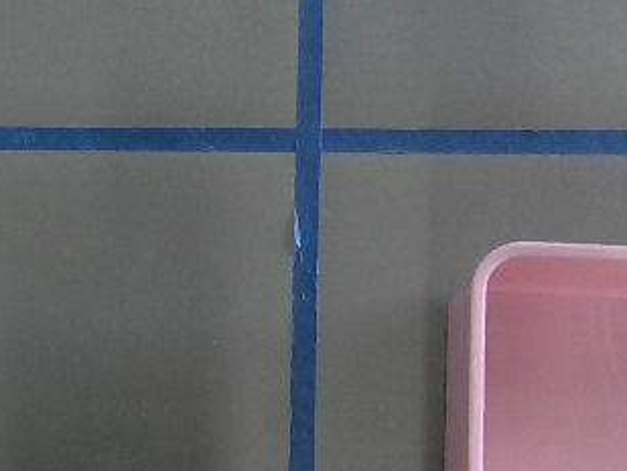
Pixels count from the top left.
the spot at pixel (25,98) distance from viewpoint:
39 centimeters
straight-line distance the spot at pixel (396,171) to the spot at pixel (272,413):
11 centimeters
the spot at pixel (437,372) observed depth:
38 centimeters
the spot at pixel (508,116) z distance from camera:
39 centimeters
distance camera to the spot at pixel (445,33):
39 centimeters
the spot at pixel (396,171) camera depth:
39 centimeters
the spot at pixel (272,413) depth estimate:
38 centimeters
